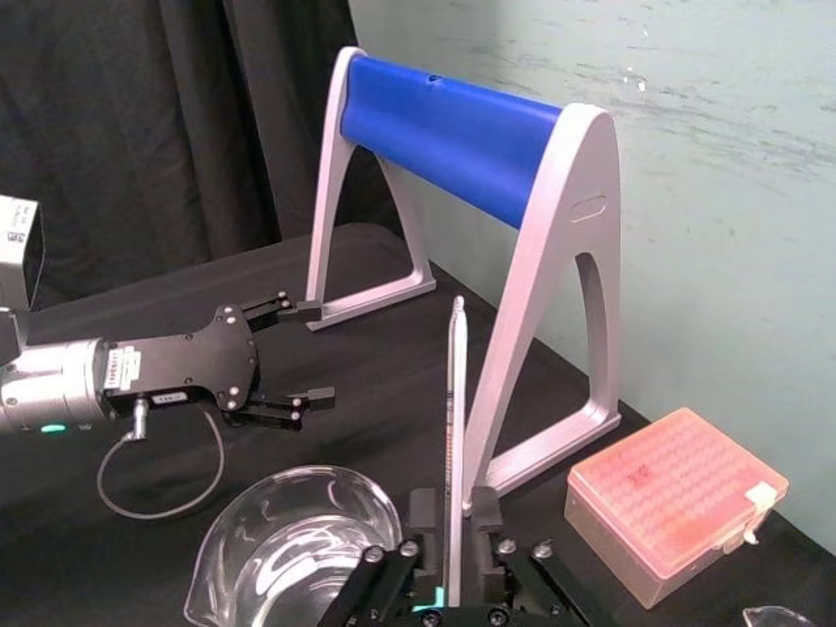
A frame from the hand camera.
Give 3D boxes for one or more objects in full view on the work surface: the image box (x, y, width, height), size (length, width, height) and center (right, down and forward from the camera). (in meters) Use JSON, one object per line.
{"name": "pink pipette tip box", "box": [566, 409, 223, 200], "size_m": [0.113, 0.084, 0.055], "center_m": [0.169, 0.131, 0.342]}

